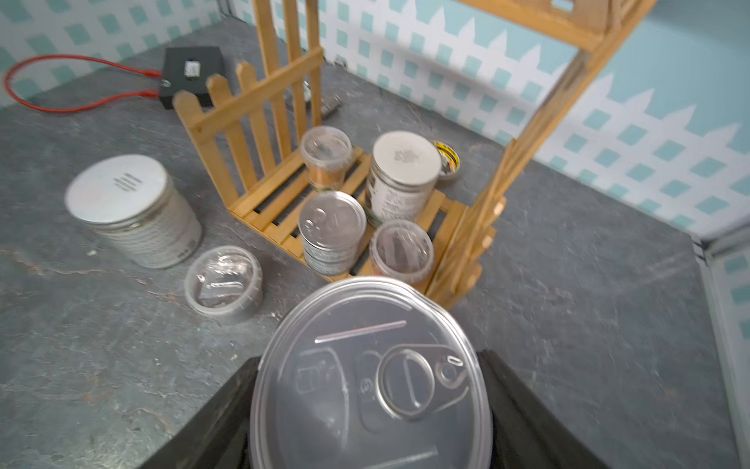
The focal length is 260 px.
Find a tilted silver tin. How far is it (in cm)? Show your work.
Pixel: (369, 378)
Edge pixels: (257, 372), (481, 372)
Span in pixels = 481 − 257 = 224 px
Real span ≈ 7.0 cm
Distance = focal length × real span / span in pixels = 260 × 7.0 / 224 = 8.1 cm
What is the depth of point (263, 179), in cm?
39.8
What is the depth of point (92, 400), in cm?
25.2
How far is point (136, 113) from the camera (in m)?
0.458
